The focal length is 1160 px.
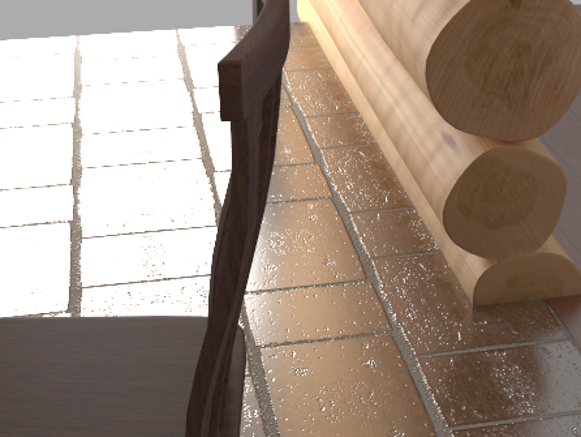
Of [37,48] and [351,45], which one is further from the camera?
[37,48]

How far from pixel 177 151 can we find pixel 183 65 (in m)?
0.91

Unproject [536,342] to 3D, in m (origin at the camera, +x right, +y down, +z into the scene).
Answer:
(0.63, 0.32, 2.92)

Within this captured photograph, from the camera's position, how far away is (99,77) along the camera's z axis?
4.76m

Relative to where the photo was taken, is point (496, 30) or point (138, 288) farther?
point (138, 288)

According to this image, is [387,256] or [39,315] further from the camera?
[387,256]

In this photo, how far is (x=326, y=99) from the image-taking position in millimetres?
4482

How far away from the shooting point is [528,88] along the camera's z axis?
2.82 meters

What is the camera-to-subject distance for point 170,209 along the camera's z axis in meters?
3.65

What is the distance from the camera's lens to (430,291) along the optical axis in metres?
3.16

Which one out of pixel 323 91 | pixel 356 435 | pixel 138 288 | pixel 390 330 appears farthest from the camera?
pixel 323 91

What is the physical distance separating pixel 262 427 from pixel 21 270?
1034 millimetres

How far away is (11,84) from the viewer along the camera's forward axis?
185 inches

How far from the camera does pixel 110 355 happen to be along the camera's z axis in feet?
4.49

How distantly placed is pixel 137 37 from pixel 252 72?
14.5ft

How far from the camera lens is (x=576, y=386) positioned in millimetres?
2739

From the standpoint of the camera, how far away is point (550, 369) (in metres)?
2.80

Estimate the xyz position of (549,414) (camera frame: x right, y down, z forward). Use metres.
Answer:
(0.60, 0.45, 2.65)

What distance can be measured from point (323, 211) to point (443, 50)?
983 millimetres

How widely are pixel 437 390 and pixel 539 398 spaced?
243mm

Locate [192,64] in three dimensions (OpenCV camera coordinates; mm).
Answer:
(-411, -645, 4881)

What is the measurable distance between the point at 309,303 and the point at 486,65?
81 centimetres

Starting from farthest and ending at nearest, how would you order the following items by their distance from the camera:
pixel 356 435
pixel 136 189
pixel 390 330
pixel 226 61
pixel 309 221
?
pixel 136 189
pixel 309 221
pixel 390 330
pixel 356 435
pixel 226 61
